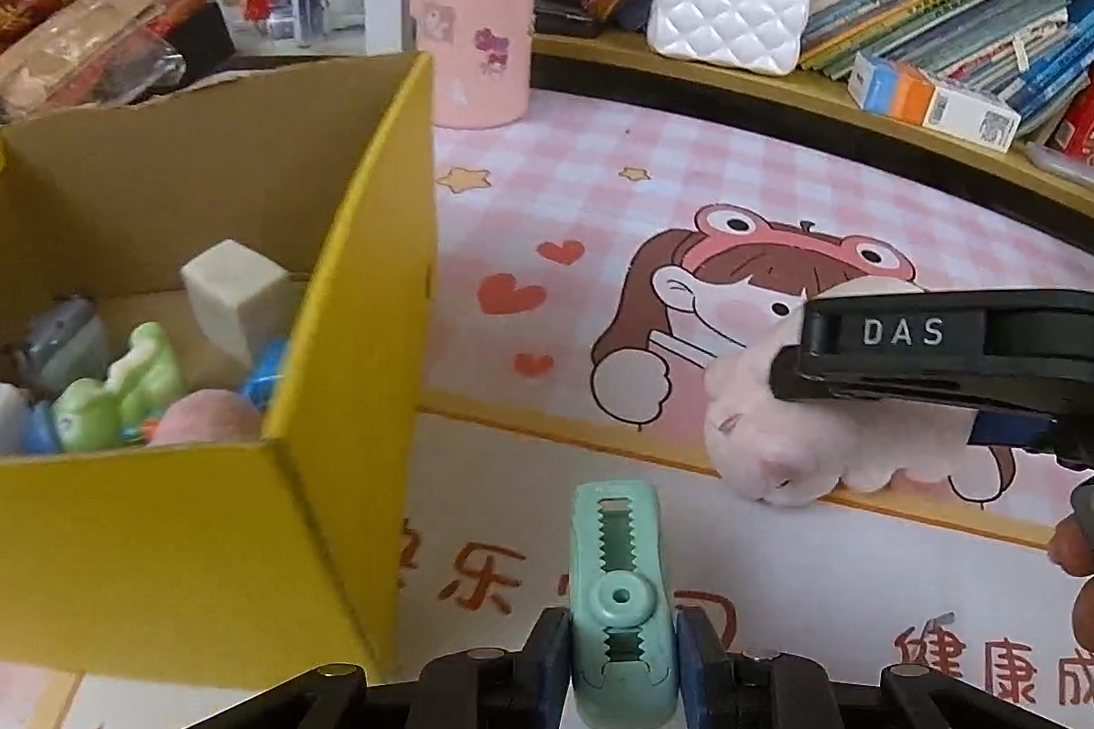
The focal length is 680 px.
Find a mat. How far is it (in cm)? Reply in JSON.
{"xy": [720, 195], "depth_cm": 43.4}
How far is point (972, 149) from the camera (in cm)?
49.7
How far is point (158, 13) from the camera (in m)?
0.47
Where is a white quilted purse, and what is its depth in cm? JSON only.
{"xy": [731, 16], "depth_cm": 47.2}
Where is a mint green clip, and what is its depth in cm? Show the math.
Pixel: (621, 561)
Opposite edges: (569, 610), (670, 603)
Span in pixels = √((670 - 569)² + (610 - 603)²) = 101 px
Actual span ≈ 2.1 cm
Distance = focal length × actual span / span in pixels = 680 × 2.1 / 101 = 14.1 cm
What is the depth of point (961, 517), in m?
0.28
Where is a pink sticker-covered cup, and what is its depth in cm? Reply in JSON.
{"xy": [470, 16], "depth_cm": 39.1}
